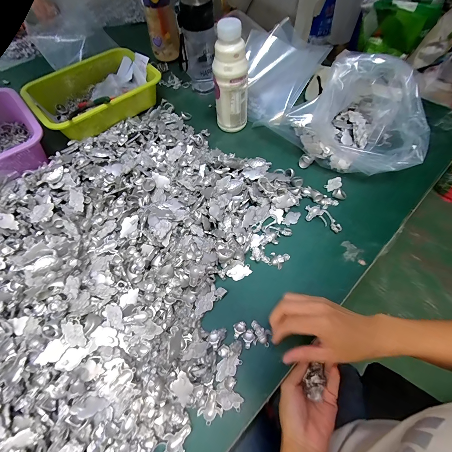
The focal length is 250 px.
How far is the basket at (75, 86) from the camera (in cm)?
58.5
